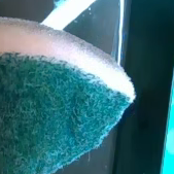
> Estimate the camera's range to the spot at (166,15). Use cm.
Maybe 17.5 centimeters.
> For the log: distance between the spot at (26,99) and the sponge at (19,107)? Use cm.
It comes to 0.3 centimeters.
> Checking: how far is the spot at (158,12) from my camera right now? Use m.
The depth is 0.180 meters.
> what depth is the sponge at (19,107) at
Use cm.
About 7.8 centimeters from the camera.
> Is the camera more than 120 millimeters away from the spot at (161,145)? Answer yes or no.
Yes
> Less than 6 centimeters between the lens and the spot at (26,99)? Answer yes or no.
No
